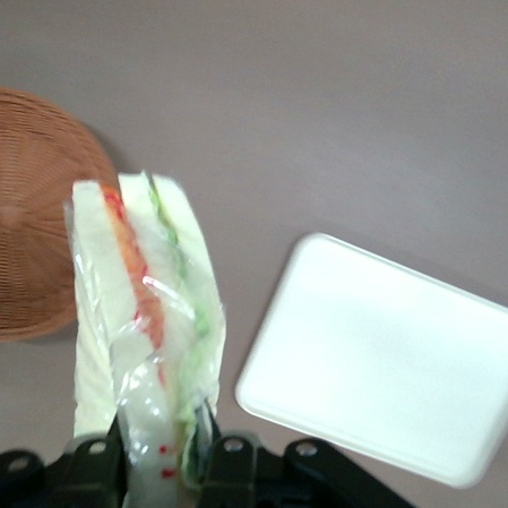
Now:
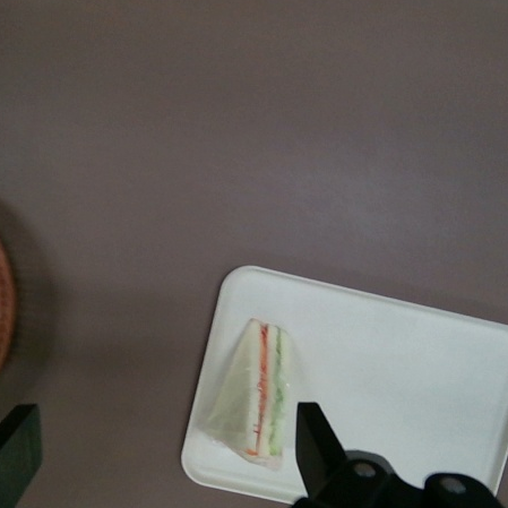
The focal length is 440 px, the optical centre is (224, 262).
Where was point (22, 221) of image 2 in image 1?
[128, 164]
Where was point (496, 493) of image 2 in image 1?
[490, 453]
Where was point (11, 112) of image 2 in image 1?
[132, 64]
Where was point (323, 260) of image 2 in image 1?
[384, 238]
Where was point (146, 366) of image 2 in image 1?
hidden
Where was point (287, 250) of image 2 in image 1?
[355, 225]
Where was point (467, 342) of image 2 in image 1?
[492, 325]
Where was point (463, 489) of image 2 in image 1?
on the gripper
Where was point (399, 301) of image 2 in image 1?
[442, 283]
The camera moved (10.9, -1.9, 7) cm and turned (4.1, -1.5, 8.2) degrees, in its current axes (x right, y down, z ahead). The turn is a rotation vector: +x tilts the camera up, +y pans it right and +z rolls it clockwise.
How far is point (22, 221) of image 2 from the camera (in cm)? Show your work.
Match in image 1: (128, 164)
Lens distortion: small
With the camera's turn undone = (128, 164) rotated by (-4.1, 1.5, -8.2) degrees = (131, 210)
Parallax in x = 131 - 22 = 109 px
Pixels from centre = 131 - 224 = -93 px
Depth = (focal length * move right - pixels from centre * move ahead) / parallax = (440 * 10.9 - (-93) * 7) / 109 = (4796 - (-651)) / 109 = 5447 / 109 = 50.0 cm
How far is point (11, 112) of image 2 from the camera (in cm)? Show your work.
Match in image 1: (132, 64)
Lens distortion: small
With the camera's turn undone = (132, 64) rotated by (-4.1, 1.5, -8.2) degrees = (122, 115)
Parallax in x = 122 - 11 = 111 px
Pixels from centre = 122 - 224 = -102 px
Depth = (focal length * move right - pixels from centre * move ahead) / parallax = (440 * 10.9 - (-102) * 7) / 111 = (4796 - (-714)) / 111 = 5510 / 111 = 49.6 cm
